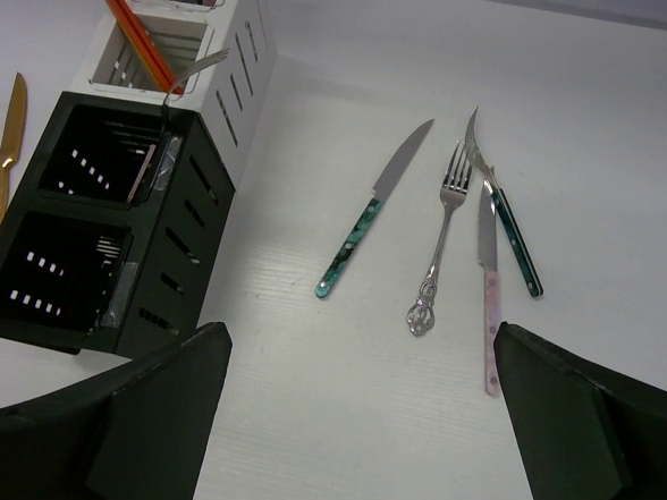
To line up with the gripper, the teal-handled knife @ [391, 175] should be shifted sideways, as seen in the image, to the left.
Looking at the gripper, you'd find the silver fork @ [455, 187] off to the right in this shot.
